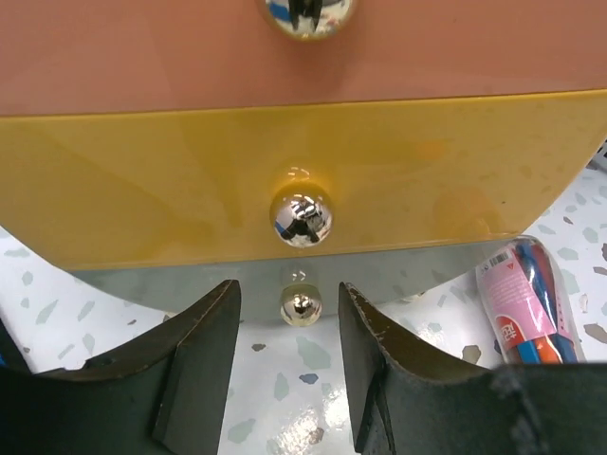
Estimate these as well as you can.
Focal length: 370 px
Query: Determine whether the spot at pixel x=15, y=72 is positioned at a distance of less than 70 millimetres from the camera. (Y/N)
Result: N
Query: How much extra depth does the spot at pixel x=561, y=319 have over the spot at pixel x=357, y=79 in millimeters? Roughly is fine. Don't use digits.
Result: One hundred twelve millimetres
Query: is the spot at pixel x=379, y=305 behind the spot at pixel x=426, y=219 depth-wise
(Y/N)
Result: Y
